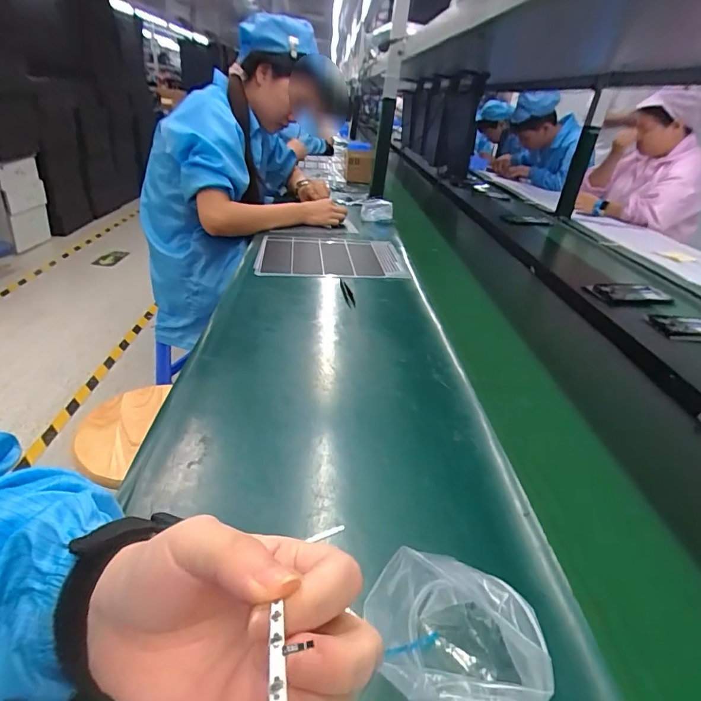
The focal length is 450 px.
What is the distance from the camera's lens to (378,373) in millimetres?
582

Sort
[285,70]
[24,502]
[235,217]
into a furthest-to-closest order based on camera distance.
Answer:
[285,70], [235,217], [24,502]

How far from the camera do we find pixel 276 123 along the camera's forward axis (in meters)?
1.229

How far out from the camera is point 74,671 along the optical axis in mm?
201

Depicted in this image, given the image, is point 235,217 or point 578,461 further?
point 235,217

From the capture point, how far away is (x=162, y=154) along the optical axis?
1099mm

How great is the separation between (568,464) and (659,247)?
1198 mm

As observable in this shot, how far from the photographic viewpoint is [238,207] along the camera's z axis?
1064mm

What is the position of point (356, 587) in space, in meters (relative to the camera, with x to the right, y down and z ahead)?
(0.002, 0.091, 0.171)

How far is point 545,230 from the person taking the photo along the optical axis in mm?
1560

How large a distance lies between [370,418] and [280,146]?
44.36 inches

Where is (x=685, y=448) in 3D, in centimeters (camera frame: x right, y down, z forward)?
(45.4, 13.3, 60.5)

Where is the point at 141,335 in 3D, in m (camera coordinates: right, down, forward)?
(-0.903, -0.063, 1.929)

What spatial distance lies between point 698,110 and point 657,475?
1733mm

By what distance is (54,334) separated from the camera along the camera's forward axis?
2.002 metres

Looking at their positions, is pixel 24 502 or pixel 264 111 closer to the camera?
pixel 24 502

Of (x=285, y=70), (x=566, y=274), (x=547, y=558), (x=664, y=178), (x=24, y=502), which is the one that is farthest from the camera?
(x=664, y=178)

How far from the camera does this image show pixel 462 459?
0.447m

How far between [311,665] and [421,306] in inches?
25.91

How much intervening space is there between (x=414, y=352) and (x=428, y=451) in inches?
7.69

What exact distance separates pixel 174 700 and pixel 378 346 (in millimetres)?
513

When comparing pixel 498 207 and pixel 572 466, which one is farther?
pixel 498 207

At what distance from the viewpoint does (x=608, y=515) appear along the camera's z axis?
45.7 cm
